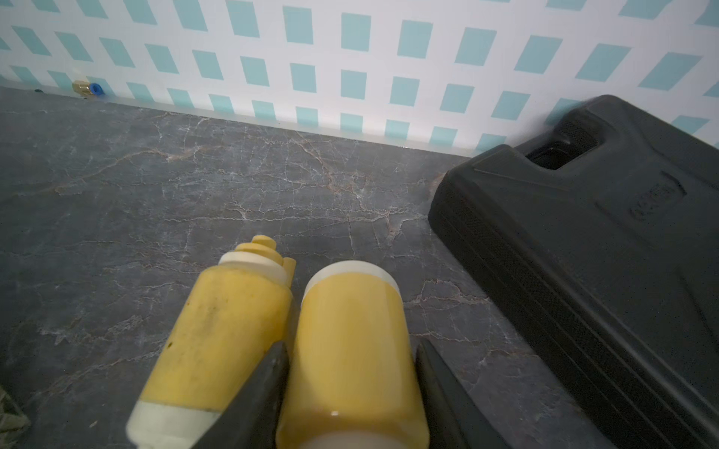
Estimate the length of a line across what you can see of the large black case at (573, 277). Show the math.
Physical size ≈ 22.6 cm
Opposite edges: (573, 110), (573, 395)
Size in the image = 395 − 110 = 285 px
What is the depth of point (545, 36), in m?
0.23
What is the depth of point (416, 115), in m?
0.31
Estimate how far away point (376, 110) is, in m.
0.32
